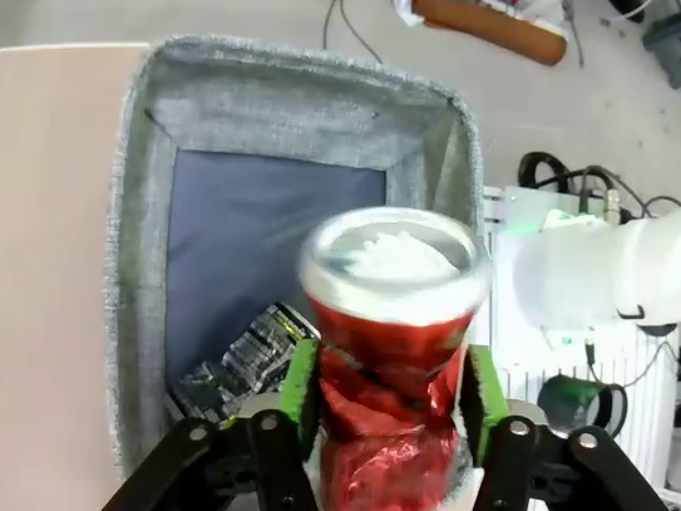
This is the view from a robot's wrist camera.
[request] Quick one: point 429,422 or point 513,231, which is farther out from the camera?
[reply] Point 513,231.
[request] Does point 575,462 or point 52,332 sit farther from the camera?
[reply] Point 52,332.
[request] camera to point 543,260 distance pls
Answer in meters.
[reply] 0.456 metres.
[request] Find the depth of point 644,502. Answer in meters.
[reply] 0.073 metres.
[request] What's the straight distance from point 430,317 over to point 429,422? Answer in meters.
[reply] 0.036 metres.
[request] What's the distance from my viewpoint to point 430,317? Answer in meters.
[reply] 0.105 metres.
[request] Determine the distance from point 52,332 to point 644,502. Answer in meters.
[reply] 0.346 metres.
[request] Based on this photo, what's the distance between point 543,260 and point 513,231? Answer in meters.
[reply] 0.059 metres.
